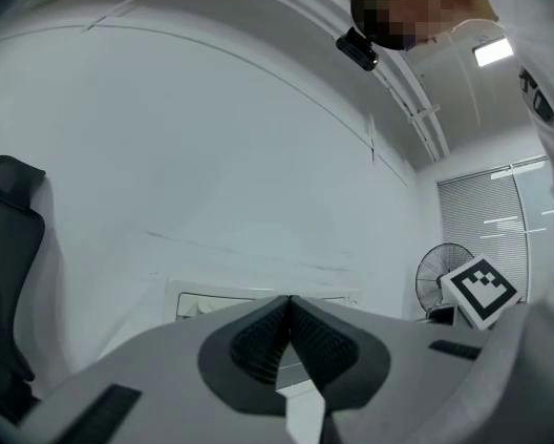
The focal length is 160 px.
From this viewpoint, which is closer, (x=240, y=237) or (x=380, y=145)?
(x=240, y=237)

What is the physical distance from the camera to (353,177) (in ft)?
3.33

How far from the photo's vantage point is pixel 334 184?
906mm

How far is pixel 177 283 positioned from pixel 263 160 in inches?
25.32

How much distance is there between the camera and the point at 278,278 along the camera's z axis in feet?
2.18

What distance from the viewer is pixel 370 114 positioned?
1.41 m

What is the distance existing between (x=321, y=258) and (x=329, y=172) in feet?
1.68

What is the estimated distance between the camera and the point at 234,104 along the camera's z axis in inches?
26.07

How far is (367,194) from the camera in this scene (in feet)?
3.54

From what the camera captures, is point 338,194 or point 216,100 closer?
point 216,100

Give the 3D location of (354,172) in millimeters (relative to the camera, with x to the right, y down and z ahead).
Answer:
(551, -355, 1033)

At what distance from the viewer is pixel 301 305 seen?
0.09 metres

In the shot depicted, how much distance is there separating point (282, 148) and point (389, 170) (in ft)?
4.26

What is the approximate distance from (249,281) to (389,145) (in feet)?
6.78

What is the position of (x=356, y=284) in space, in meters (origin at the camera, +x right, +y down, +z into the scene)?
(0.498, 0.402, 0.897)

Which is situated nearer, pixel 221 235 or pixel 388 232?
pixel 221 235

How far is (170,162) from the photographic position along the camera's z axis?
0.52 meters

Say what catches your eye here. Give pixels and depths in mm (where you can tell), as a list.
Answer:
- oven (205, 304): 194 mm
- standing fan (443, 270)
